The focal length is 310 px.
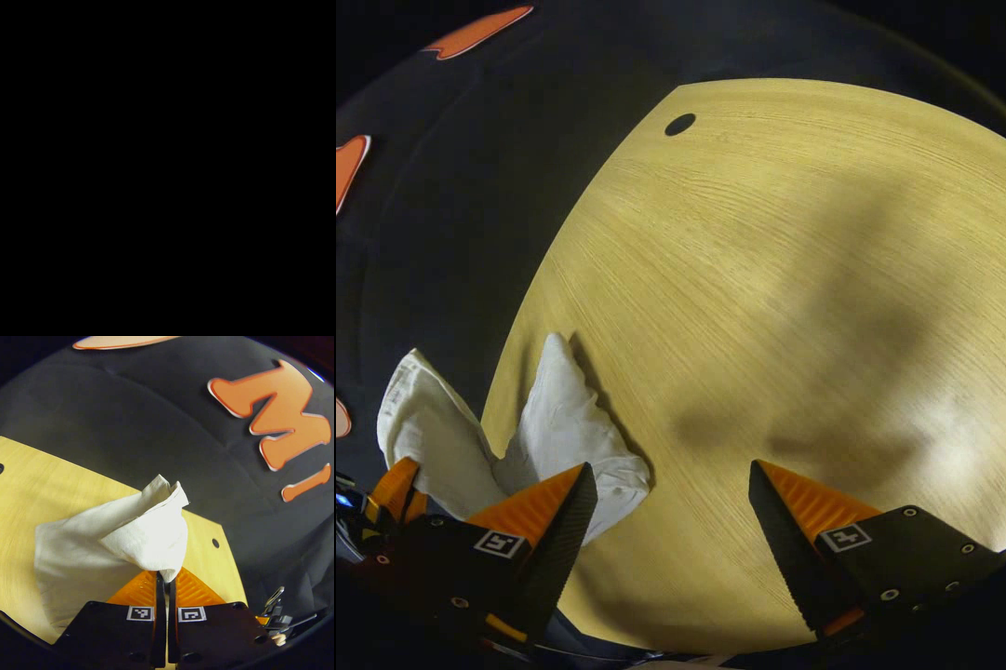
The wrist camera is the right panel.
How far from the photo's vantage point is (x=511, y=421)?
0.502m

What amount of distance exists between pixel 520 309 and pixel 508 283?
0.251 feet

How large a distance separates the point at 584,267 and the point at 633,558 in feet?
1.442

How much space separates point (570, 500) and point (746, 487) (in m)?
0.145

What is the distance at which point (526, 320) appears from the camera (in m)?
0.539

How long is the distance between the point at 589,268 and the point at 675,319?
202 millimetres

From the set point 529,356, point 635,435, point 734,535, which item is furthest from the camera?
point 529,356

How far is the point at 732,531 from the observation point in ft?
0.620

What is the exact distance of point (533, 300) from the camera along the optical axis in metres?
0.537

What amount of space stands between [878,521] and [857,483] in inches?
4.06

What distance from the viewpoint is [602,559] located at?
264mm

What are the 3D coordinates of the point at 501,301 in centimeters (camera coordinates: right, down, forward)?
(-34.7, -7.9, 53.7)

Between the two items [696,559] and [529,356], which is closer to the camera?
[696,559]

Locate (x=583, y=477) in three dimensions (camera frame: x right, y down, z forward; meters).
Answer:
(-0.044, 0.081, 0.129)

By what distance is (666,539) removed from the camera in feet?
0.721

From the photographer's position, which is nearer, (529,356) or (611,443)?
(611,443)

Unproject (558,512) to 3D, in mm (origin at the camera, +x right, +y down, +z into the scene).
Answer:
(-43, 78, 90)

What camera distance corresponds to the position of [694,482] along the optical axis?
0.225 meters

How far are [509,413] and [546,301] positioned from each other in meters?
0.268

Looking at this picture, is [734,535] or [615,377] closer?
[734,535]

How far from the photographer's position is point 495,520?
0.247ft

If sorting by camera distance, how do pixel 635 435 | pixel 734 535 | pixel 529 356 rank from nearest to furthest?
pixel 734 535 < pixel 635 435 < pixel 529 356

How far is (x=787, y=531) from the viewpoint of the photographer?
81mm
